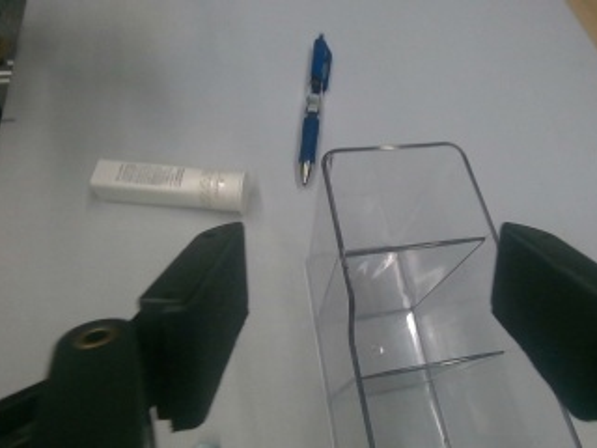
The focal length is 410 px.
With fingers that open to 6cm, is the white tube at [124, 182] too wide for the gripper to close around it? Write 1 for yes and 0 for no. 0
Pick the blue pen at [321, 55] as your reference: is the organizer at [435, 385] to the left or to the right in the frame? right
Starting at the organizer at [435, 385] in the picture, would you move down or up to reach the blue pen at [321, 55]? up
